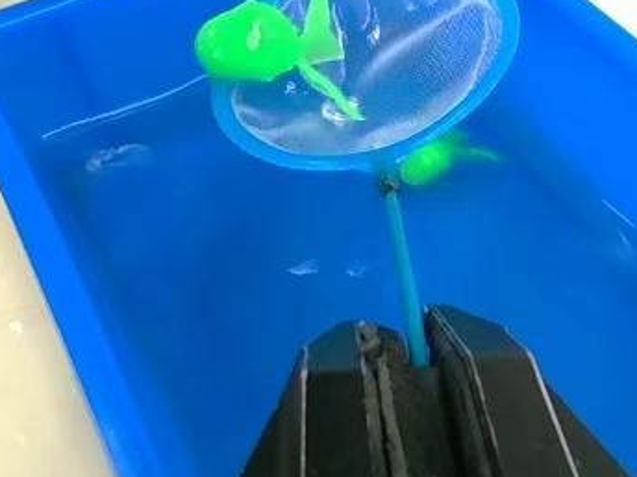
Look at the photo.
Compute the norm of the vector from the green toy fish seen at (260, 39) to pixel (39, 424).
Roughly 15.0cm in a straight line.
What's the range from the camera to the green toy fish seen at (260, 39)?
Around 19.3cm.
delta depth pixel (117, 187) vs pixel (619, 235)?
About 4.5cm further away.
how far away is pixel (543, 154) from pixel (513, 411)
Close to 22.0cm.
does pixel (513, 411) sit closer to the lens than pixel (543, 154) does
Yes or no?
Yes.
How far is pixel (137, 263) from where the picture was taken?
I'd estimate 26.8cm.
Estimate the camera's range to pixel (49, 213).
Maybe 21.2cm.
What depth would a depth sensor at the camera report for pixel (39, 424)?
Approximately 24.8cm.
